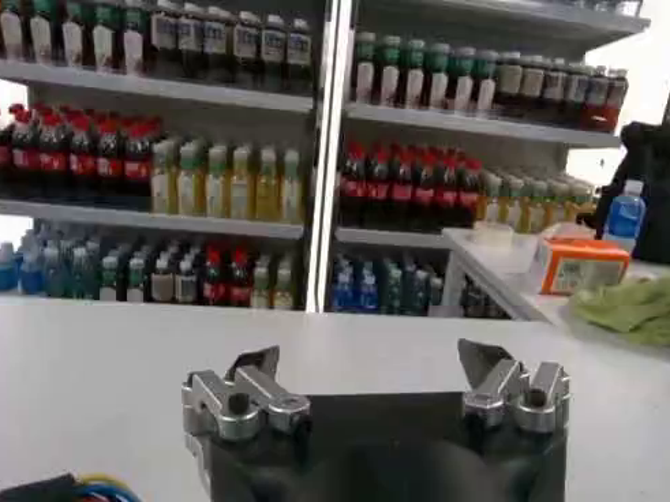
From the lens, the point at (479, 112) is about 132.2 centimetres away.
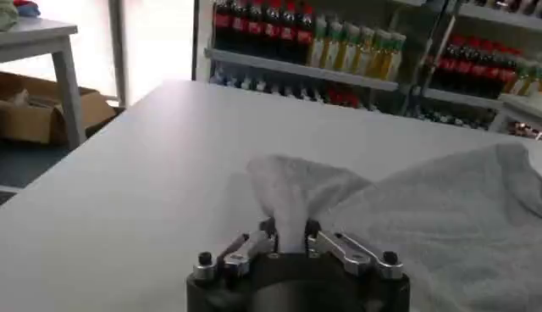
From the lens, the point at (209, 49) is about 121.1 centimetres away.
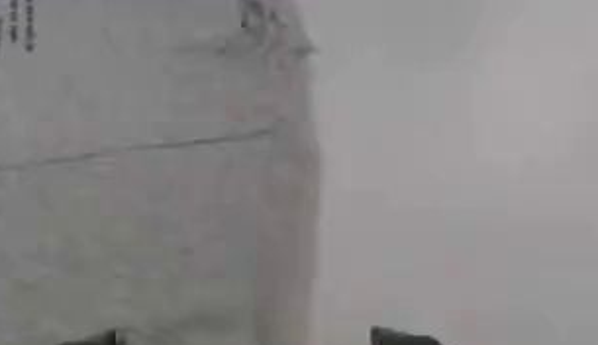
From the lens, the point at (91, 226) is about 27.0 centimetres away.
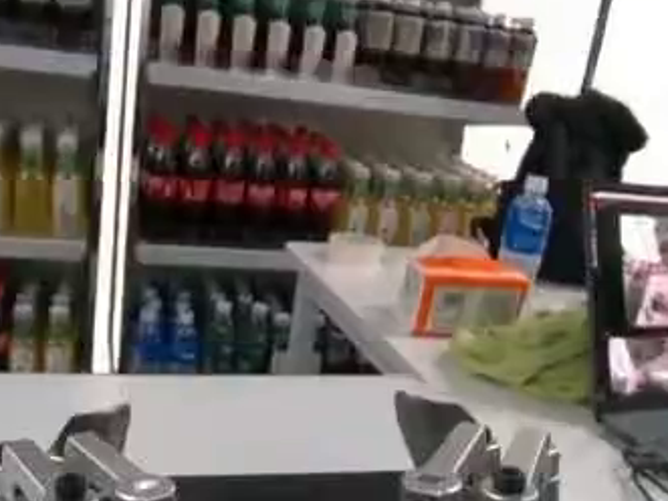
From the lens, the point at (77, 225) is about 128.4 centimetres away.
